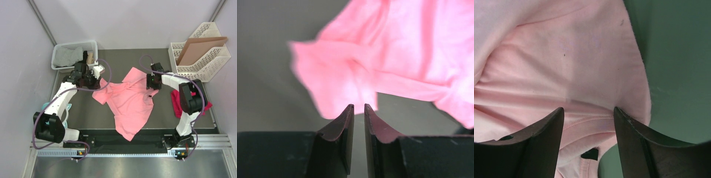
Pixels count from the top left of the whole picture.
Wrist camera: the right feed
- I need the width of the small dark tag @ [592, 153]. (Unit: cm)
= 1.6
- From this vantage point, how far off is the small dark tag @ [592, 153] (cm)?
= 17.3
